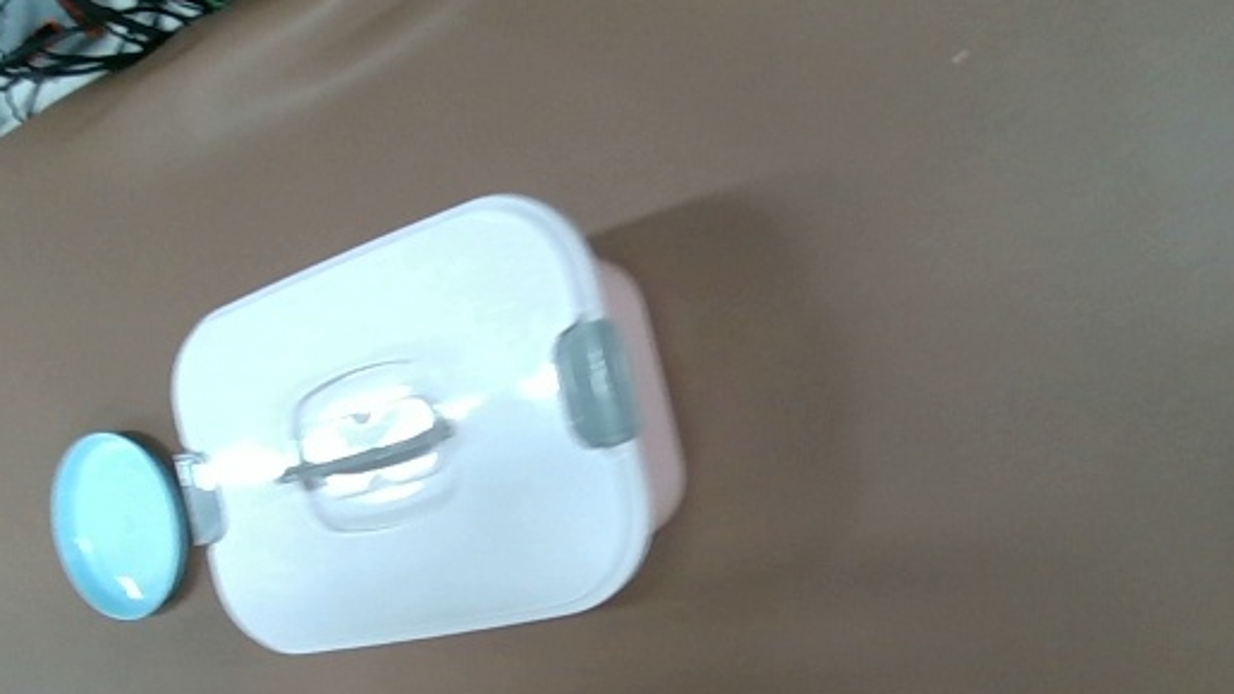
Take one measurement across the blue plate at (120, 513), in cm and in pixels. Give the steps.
Actual size ≈ 18.1 cm
Edge pixels: (119, 436), (119, 618)
Apparent size = 618 - 436 = 182 px
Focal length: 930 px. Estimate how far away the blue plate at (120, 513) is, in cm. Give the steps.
Distance from the camera = focal length · actual size / apparent size = 930 · 18.1 / 182 = 92.5 cm
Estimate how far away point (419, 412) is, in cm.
54.5
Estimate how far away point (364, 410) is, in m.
0.56
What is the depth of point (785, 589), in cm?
61.2
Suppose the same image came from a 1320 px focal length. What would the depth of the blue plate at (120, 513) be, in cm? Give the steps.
Distance from the camera = focal length · actual size / apparent size = 1320 · 18.1 / 182 = 131.3 cm
